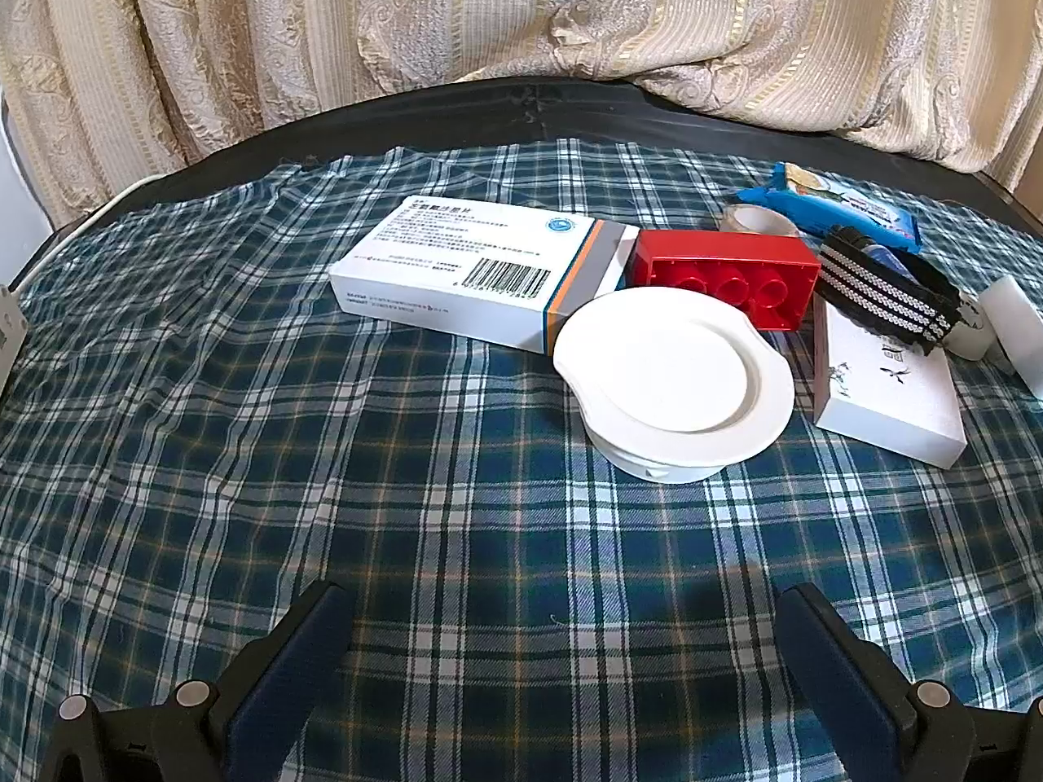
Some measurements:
In this shot, the vertical image direction of the white lid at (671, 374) with respect to the blue snack pack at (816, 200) is down.
Taking the white medicine box at (888, 396) as reference, the white lid appears on the left side in the photo.
The vertical direction in the picture that takes the white medicine box at (888, 396) to the blue snack pack is up.
For horizontal centring in the image, the blue snack pack has to move to the left.
Camera depth of the white medicine box at (888, 396) relative to the blue snack pack: closer.
Pushing the blue snack pack to the white lid moves it, in depth from the camera, closer
